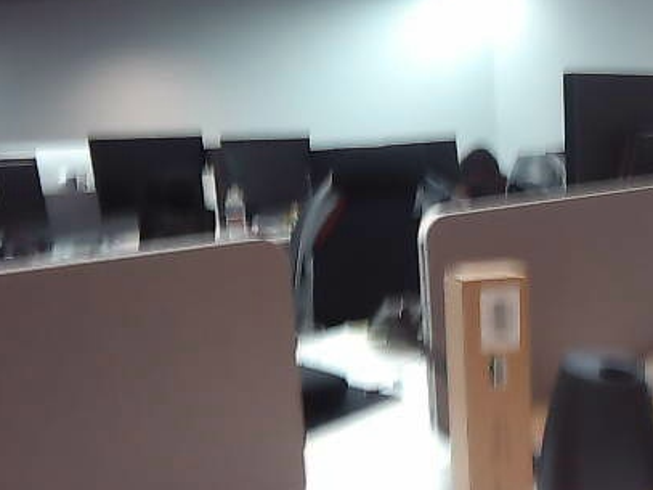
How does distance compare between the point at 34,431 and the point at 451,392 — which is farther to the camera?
the point at 451,392

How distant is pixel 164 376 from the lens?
27.30 inches

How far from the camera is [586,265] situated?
3.310 ft

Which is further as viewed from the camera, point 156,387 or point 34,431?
point 156,387

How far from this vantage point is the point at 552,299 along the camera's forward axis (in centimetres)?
97.9

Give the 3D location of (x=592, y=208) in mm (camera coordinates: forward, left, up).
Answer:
(1001, -375, 52)

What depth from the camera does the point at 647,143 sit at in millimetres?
1351

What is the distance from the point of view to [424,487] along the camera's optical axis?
2.855 feet

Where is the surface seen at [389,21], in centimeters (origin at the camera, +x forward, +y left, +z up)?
(484.3, -41.6, 147.3)

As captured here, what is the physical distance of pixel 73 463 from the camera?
65.4 centimetres

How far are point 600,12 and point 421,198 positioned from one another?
2.395 metres

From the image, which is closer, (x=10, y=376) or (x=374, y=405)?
(x=10, y=376)

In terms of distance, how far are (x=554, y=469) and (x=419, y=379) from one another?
51.3cm

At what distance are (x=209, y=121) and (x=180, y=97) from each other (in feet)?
0.739

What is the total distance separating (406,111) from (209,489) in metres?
4.361

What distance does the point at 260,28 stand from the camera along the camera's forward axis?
4.887m

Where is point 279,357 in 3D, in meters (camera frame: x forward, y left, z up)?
(0.763, 0.048, -0.117)

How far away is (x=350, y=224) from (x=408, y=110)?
2909mm

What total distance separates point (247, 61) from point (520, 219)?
4.184 meters

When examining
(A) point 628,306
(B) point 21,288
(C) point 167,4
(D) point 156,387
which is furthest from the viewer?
(C) point 167,4

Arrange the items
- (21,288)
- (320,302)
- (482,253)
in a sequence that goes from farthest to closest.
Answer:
(320,302)
(482,253)
(21,288)

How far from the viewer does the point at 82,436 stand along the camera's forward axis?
656 mm

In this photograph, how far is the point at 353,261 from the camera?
7.093ft
